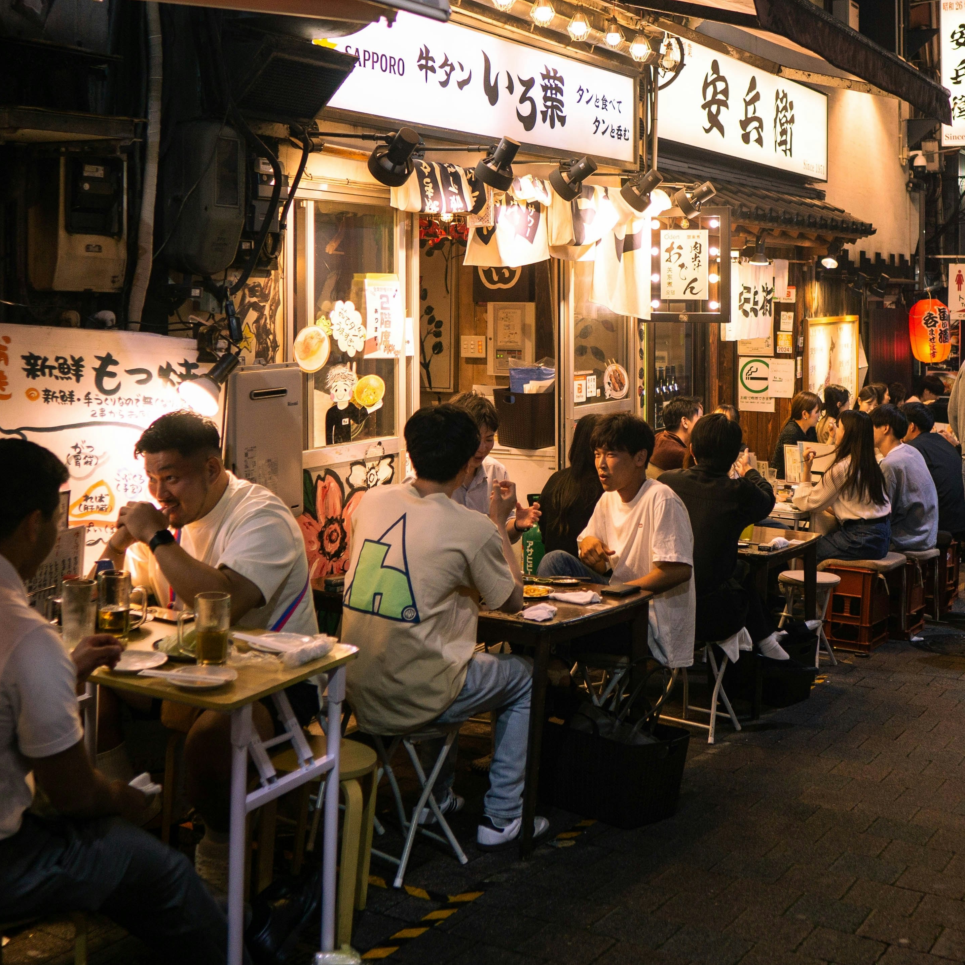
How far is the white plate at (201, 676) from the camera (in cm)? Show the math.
Endpoints: (157, 673), (237, 673)
Physical span ≈ 28.0 cm
Span in the image = 237 - 157 = 80 px
Focal length ≈ 1220 px
Depth = focal length * physical span / span in the image = 1220 * 28.0 / 80 = 427.0 cm
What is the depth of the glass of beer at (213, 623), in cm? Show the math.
Endpoints: (213, 590), (212, 664)
Physical span ≈ 27.4 cm
Span in the image = sqrt((213 - 212)^2 + (664 - 590)^2) = 74 px
Depth = focal length * physical span / span in the image = 1220 * 27.4 / 74 = 451.7 cm
